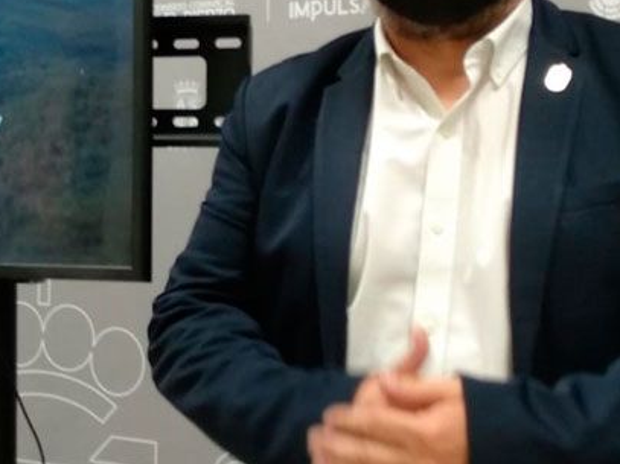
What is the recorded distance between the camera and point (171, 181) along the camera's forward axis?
233 centimetres

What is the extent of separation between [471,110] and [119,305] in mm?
1245

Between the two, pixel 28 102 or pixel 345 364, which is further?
pixel 28 102

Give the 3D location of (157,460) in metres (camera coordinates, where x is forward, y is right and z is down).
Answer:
(2.36, -0.28, 0.42)

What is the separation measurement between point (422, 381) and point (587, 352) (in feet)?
0.83

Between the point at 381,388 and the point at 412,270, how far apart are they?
0.89 feet

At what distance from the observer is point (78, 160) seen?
61.5 inches

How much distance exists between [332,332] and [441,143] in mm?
218

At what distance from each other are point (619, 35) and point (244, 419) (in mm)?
537

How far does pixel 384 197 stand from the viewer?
4.24 ft

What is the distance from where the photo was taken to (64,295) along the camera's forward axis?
2.46 meters

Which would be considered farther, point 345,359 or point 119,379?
point 119,379

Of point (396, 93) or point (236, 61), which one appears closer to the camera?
point (396, 93)

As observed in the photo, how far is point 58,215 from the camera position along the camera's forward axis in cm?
157

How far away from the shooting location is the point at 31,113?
157cm

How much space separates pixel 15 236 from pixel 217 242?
0.37m

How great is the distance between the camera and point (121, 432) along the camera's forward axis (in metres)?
2.41

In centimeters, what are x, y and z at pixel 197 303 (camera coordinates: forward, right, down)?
(129, -11, 7)

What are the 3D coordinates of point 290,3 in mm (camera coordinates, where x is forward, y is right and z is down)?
(2209, -35, -398)

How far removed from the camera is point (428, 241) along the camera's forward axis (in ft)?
4.18

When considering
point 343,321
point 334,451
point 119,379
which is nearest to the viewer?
point 334,451

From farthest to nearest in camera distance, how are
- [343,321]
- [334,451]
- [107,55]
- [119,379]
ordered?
[119,379]
[107,55]
[343,321]
[334,451]

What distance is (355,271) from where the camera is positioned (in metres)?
1.30
